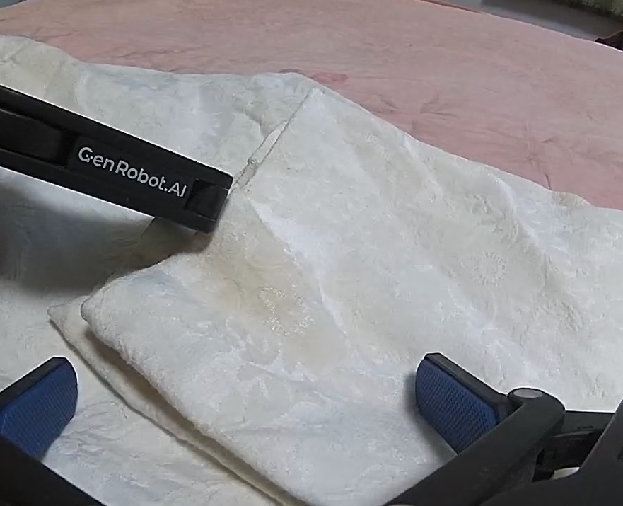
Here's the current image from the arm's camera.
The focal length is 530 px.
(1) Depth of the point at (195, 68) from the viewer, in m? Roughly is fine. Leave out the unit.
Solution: 0.39
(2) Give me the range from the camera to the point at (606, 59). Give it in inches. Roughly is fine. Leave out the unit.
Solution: 21
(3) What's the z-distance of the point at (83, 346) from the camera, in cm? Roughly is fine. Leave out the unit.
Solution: 15
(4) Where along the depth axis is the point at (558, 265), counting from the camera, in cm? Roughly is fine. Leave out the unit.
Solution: 19
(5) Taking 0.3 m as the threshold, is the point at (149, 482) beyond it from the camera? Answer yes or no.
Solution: no
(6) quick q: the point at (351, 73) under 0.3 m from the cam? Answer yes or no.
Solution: no
